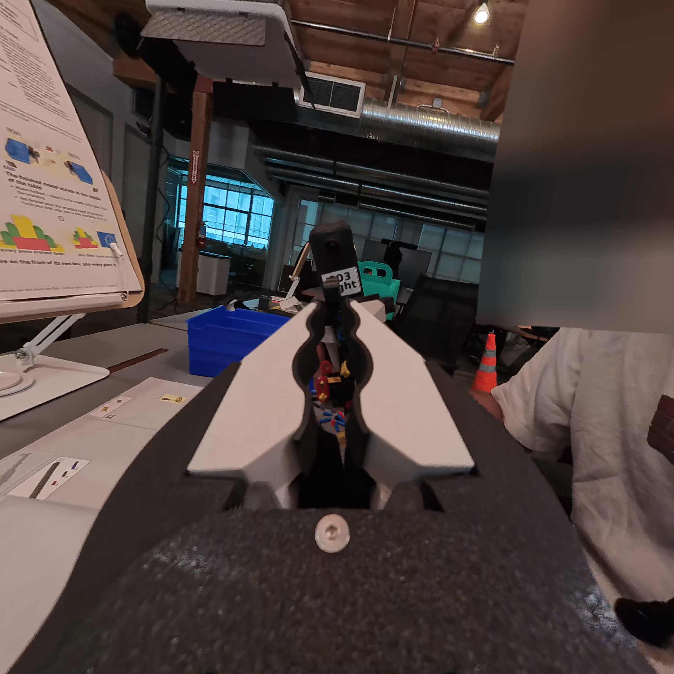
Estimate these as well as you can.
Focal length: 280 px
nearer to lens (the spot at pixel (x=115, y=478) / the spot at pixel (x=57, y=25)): the spot at pixel (x=115, y=478)
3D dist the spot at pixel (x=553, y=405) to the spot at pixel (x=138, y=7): 5.51m
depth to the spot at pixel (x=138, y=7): 3.28m
